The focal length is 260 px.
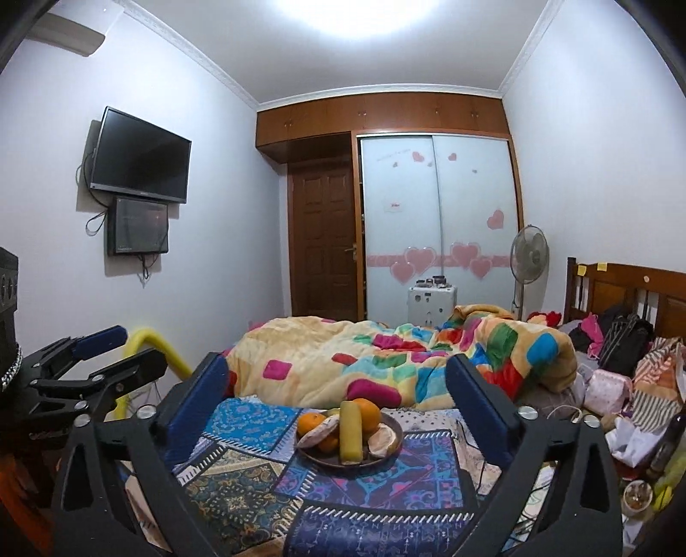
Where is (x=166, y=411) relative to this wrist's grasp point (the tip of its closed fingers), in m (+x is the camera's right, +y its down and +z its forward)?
(-0.062, 0.009, -0.056)

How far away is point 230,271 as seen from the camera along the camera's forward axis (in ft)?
6.90

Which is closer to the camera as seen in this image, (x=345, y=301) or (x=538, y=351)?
(x=538, y=351)

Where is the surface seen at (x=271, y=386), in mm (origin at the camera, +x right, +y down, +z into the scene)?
(-203, 323, 780)

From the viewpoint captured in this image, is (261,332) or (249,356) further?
(261,332)

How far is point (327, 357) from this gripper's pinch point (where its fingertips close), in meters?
0.79

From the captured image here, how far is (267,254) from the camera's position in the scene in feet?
9.11

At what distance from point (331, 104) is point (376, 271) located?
1700mm

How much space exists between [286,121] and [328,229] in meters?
1.30

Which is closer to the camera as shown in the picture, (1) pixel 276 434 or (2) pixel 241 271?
(1) pixel 276 434

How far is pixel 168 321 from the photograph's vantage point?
4.555 feet

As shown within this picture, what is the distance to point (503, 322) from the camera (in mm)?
776

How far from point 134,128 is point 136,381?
1506mm

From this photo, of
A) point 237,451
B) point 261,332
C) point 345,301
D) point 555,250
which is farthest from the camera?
point 345,301

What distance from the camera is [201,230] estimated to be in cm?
170.6

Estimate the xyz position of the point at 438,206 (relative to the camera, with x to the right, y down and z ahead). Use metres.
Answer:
(0.894, -0.676, 2.114)

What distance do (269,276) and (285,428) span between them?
96.50 inches

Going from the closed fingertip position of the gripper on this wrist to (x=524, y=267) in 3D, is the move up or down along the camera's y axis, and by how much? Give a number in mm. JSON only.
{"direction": "up", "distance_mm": 153}

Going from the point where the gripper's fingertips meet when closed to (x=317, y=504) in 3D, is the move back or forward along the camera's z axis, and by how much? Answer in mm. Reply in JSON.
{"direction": "forward", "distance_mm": 142}

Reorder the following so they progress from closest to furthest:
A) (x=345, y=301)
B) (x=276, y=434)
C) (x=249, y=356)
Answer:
(x=276, y=434), (x=249, y=356), (x=345, y=301)

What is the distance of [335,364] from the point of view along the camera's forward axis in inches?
33.31

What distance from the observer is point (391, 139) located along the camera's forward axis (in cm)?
214.7

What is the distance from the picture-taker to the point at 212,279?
6.071 ft

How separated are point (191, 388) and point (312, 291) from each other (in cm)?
300.7

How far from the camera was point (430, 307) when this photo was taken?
1858mm

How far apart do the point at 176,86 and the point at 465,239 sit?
101.34 inches

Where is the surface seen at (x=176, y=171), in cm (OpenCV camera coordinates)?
(-96.4, -68.8, 129.9)
